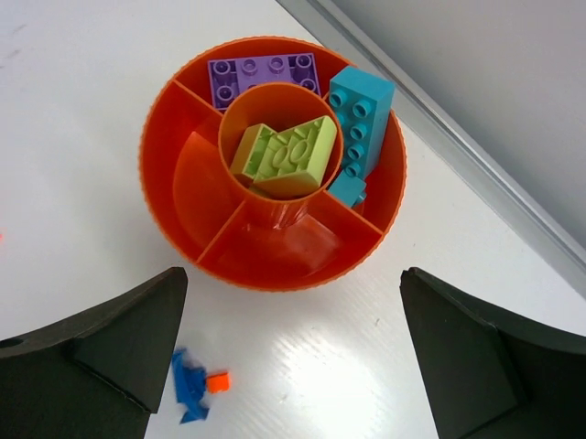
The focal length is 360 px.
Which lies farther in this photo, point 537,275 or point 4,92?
point 537,275

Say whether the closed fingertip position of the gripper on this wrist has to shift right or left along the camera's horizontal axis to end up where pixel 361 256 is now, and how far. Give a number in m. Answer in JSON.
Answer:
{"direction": "right", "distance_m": 0.037}

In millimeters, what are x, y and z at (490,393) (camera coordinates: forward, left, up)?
(83, -44, -40)

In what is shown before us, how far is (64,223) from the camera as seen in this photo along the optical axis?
270mm

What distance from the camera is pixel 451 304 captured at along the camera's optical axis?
0.10 m

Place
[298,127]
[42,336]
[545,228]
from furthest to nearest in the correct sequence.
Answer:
[545,228]
[298,127]
[42,336]

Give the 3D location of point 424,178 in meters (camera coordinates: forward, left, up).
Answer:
(0.313, -0.108, 0.039)

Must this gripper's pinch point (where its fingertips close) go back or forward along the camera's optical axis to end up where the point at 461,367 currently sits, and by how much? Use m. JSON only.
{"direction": "back", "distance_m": 0.052}

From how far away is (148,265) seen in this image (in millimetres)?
273

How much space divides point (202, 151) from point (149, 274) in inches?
4.01

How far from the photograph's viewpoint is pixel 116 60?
0.29 metres

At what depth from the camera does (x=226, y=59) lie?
0.21 m

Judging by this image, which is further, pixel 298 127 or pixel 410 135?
pixel 410 135

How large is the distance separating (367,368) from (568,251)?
0.23 metres

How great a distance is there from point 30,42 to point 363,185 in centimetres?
28.8

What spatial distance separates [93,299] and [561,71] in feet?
1.25

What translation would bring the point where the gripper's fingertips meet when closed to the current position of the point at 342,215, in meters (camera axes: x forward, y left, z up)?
(0.070, -0.029, 0.027)

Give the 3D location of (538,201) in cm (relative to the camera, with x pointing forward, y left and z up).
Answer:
(34.9, -23.4, 2.2)

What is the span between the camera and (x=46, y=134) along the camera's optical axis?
0.28 metres

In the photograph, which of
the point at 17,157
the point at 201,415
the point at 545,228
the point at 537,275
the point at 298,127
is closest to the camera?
the point at 298,127

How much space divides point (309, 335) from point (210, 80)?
0.639 feet

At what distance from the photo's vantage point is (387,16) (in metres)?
0.32

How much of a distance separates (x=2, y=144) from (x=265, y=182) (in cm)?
22.8

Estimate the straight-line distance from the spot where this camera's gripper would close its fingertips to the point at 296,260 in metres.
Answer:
0.12

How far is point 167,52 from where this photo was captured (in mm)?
299

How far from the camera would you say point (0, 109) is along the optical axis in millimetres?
276

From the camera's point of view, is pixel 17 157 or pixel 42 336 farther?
pixel 17 157
